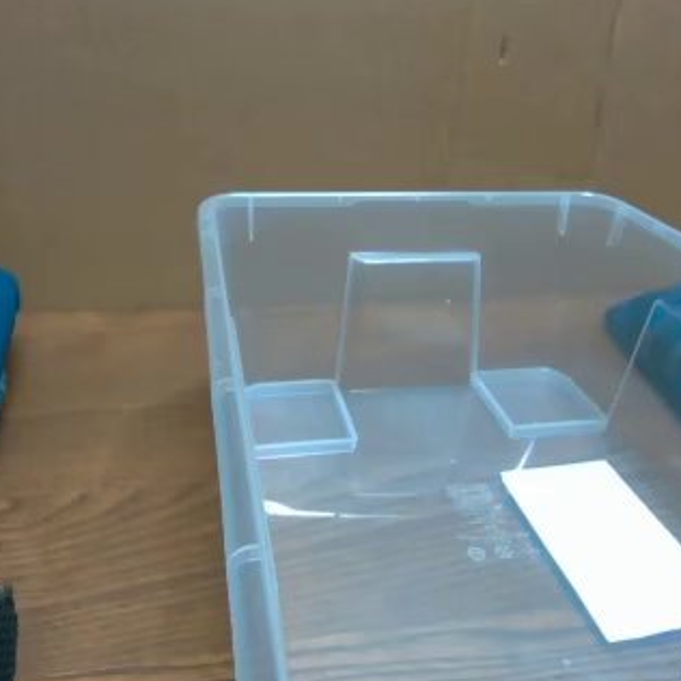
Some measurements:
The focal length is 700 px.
In the frame, the container seen at [468, 337] relative to the white label is on the left.
The answer for where the container seen at [468, 337] is vertically in the image relative to the white label is up.
